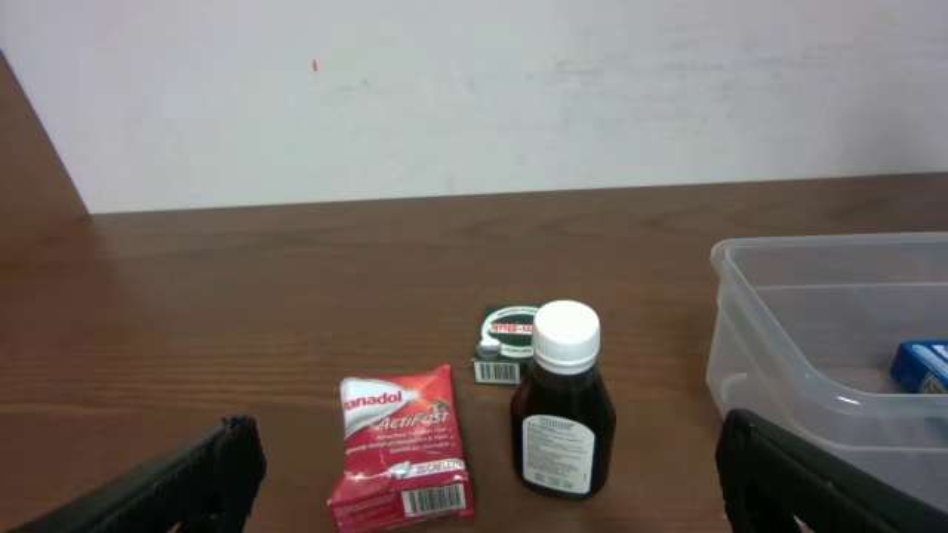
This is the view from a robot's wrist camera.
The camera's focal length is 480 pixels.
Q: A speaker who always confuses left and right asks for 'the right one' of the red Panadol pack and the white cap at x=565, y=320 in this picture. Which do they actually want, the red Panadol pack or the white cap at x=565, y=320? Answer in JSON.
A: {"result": "the red Panadol pack"}
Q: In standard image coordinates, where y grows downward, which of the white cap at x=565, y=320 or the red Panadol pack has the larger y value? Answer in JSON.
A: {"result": "the red Panadol pack"}
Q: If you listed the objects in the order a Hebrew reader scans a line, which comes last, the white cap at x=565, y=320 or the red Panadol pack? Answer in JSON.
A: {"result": "the red Panadol pack"}
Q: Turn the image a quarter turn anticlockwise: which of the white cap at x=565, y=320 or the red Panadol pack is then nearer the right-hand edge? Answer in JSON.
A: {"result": "the red Panadol pack"}
